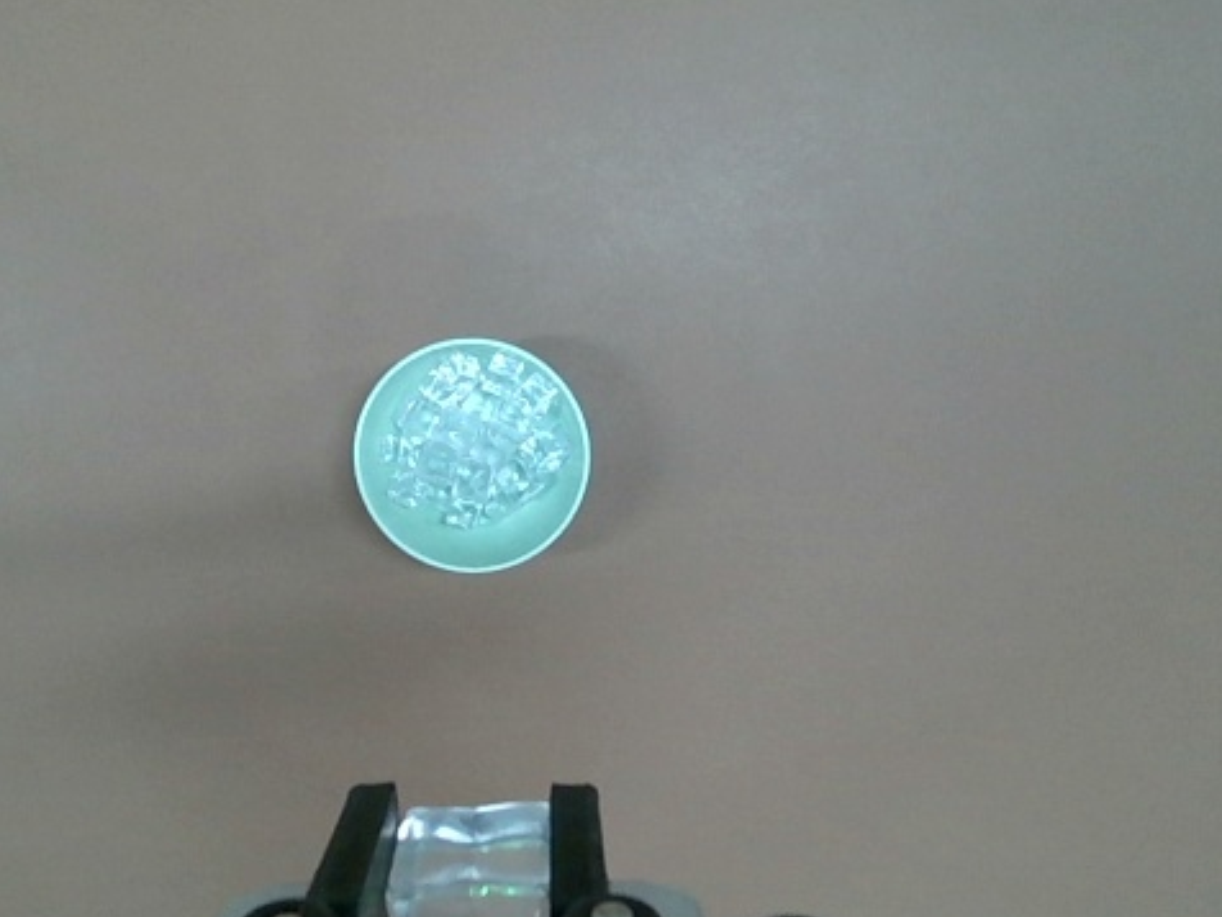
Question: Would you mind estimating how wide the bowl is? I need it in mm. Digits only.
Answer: 137

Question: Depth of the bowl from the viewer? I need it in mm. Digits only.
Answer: 581

